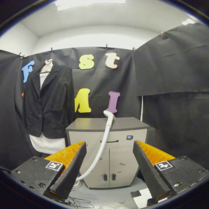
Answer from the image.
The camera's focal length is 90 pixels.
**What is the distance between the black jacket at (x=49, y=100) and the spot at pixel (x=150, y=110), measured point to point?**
1007 mm

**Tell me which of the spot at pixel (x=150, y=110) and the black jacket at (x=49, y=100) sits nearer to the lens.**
The black jacket at (x=49, y=100) is in front.

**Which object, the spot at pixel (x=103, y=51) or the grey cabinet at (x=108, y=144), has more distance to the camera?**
The spot at pixel (x=103, y=51) sits farther back.

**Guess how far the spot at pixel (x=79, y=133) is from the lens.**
535 mm, roughly.

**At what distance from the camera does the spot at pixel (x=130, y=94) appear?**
Approximately 1130 mm.

